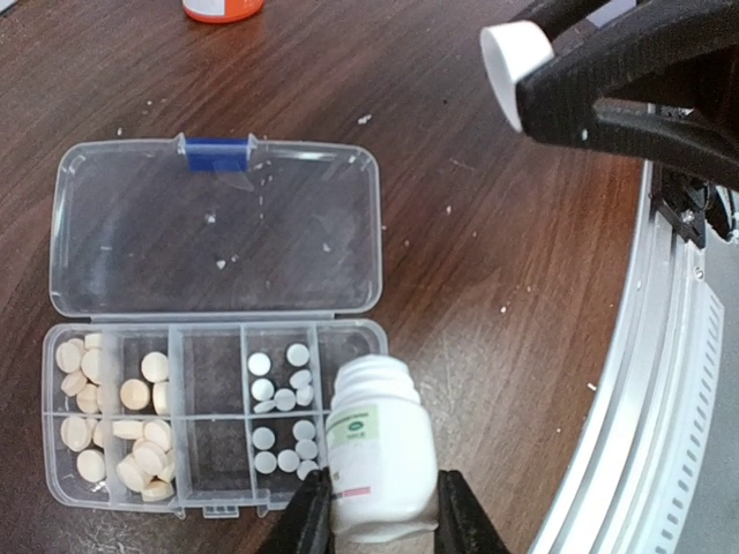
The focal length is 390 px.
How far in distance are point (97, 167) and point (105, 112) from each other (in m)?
0.04

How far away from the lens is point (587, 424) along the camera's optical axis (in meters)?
0.17

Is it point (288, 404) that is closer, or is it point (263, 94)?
point (288, 404)

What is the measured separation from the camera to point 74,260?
128 millimetres

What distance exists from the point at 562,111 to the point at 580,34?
377 mm

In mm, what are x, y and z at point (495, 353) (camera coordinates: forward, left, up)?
(169, -53, -30)

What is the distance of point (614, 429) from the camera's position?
0.18 m

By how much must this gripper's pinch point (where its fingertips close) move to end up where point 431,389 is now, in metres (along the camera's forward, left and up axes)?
(0.063, -0.020, 0.011)

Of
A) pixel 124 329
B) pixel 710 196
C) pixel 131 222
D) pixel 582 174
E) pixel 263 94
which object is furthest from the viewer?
pixel 710 196

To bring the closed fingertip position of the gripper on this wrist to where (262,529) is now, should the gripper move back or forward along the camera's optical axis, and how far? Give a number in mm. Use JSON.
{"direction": "forward", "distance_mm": 28}

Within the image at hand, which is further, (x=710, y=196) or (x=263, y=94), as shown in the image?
(x=710, y=196)

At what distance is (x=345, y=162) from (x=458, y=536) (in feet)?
0.52

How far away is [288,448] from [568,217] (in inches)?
7.63

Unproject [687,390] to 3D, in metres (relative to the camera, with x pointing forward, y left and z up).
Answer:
(0.201, -0.209, -0.069)

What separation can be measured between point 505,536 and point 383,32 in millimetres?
292

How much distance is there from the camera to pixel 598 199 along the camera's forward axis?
0.23 metres

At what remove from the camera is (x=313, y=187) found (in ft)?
0.55

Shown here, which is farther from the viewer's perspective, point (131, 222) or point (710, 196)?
point (710, 196)

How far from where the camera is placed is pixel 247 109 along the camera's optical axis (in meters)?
0.17

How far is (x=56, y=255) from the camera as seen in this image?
12.5cm

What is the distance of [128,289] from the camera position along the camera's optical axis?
13.2cm

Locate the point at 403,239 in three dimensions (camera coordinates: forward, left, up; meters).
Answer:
(0.173, -0.011, 0.022)

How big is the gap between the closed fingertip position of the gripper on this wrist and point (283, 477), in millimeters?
54

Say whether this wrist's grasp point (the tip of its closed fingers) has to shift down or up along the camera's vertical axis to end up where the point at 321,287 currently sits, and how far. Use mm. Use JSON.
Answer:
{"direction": "up", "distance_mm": 53}

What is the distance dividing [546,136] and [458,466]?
131mm

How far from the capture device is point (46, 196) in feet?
0.43

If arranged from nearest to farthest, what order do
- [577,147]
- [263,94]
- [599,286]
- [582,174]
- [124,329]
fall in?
[577,147] → [124,329] → [263,94] → [599,286] → [582,174]
